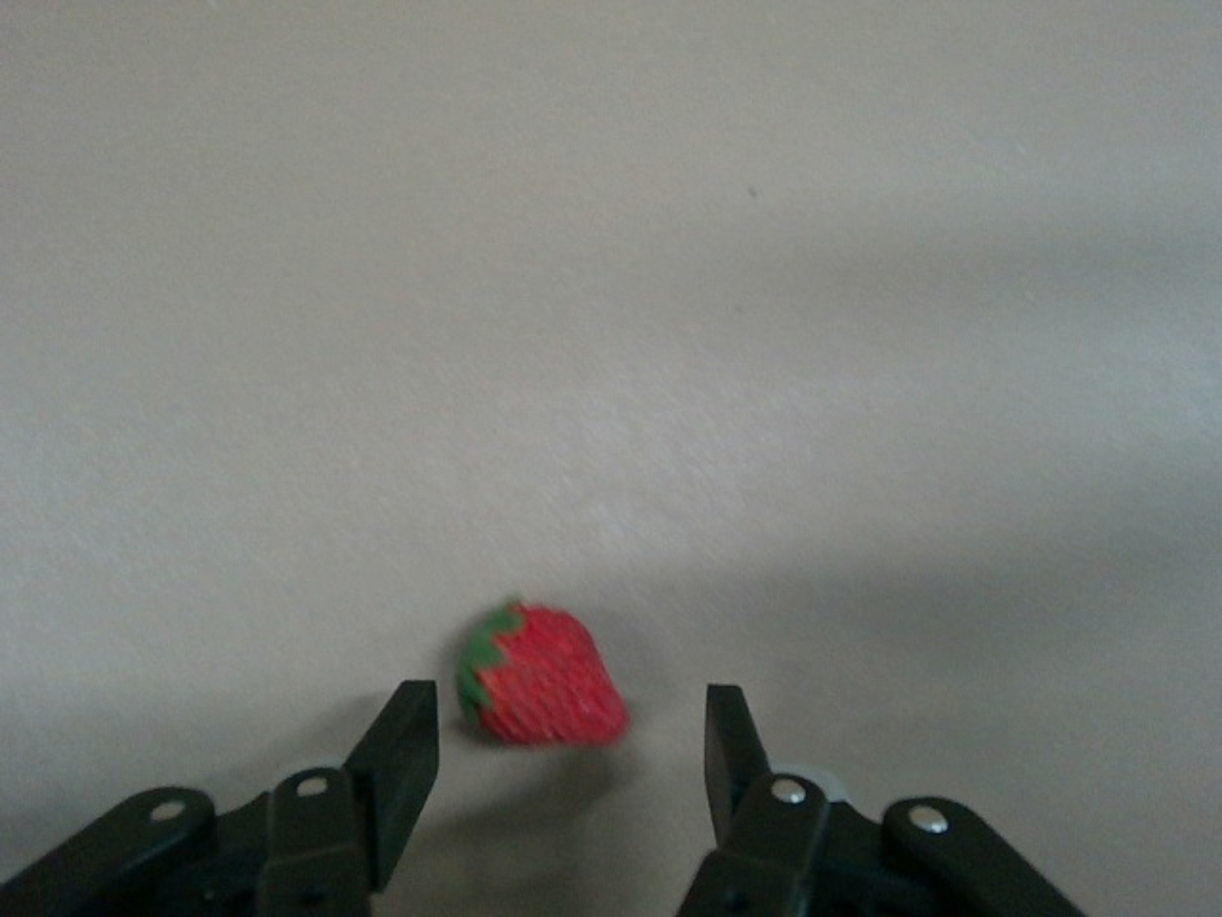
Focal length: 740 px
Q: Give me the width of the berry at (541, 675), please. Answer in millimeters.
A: About 34 millimeters
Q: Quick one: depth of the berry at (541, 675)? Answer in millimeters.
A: About 165 millimeters
